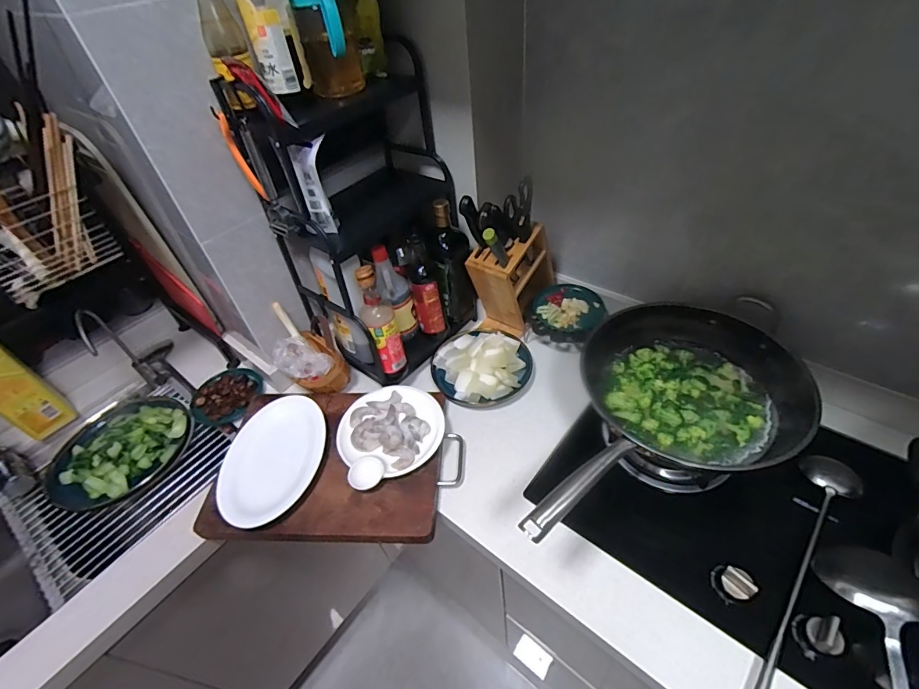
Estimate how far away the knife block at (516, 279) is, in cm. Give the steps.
Edges: (540, 223), (482, 327)
Physical size ≈ 26.0 cm
Size in pixels = √((540 − 482)² + (327 − 223)²) = 119 px
Focal length ≈ 440 px
Depth = focal length × physical size ÷ size in pixels = 440 × 26.0 ÷ 119 = 96.1 cm
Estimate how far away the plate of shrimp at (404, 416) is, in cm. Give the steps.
Edges: (336, 432), (444, 431)
Physical size ≈ 19.8 cm
Size in pixels = √((444 − 336)² + (432 − 431)²) = 108 px
Depth = focal length × physical size ÷ size in pixels = 440 × 19.8 ÷ 108 = 80.7 cm
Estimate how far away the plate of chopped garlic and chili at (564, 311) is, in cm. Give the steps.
Edges: (531, 310), (607, 310)
Physical size ≈ 16.5 cm
Size in pixels = 607 − 531 = 76 px
Depth = focal length × physical size ÷ size in pixels = 440 × 16.5 ÷ 76 = 95.5 cm
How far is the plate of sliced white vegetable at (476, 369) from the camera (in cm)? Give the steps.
Edges: (431, 369), (533, 369)
Physical size ≈ 21.3 cm
Size in pixels = 533 − 431 = 102 px
Depth = focal length × physical size ÷ size in pixels = 440 × 21.3 ÷ 102 = 91.9 cm
